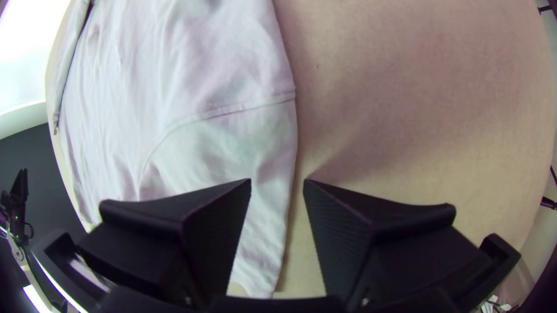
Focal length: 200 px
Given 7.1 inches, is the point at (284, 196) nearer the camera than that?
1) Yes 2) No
1
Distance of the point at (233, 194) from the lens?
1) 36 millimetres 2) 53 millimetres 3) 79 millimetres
3
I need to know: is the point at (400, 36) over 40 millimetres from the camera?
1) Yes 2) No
1
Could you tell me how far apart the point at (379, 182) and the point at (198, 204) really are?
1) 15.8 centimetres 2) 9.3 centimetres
2
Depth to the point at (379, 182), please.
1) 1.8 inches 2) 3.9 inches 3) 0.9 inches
2
